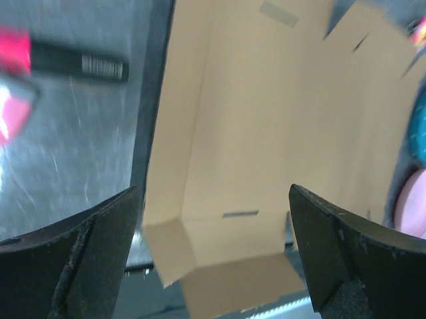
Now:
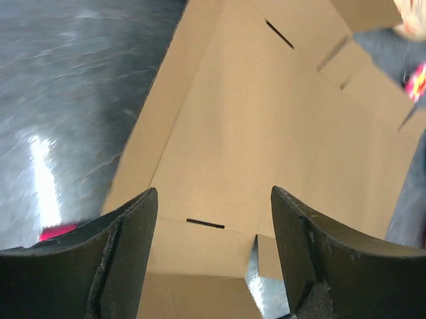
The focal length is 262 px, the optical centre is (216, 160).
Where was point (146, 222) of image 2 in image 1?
on the gripper
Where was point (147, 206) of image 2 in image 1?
on the gripper
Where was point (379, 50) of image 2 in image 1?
out of view
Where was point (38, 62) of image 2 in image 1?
out of view
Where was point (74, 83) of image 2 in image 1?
out of view
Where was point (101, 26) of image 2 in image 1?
out of view
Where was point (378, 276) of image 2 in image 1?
on the gripper
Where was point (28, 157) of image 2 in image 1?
out of view
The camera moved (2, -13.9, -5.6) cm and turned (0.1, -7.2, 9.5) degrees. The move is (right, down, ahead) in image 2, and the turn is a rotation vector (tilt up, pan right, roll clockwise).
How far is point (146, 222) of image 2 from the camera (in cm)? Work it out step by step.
Match in image 1: it moves with the camera, so can't triangulate
Depth ≈ 12.4 cm
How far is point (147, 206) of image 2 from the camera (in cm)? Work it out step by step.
Match in image 1: it moves with the camera, so can't triangulate
Depth ≈ 12.7 cm
